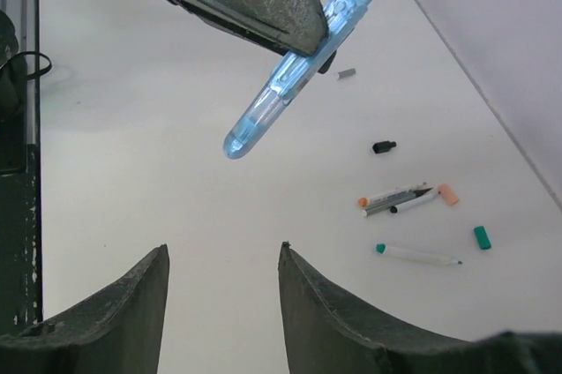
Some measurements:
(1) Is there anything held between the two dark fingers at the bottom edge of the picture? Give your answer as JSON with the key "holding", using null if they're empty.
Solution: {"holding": null}
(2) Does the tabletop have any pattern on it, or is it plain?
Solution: Plain, no pattern
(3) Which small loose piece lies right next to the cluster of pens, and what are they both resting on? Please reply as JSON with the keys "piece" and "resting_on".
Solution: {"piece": "small orange cap", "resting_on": "white table"}
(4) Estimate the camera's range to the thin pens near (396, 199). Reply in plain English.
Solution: Maybe 506 millimetres.
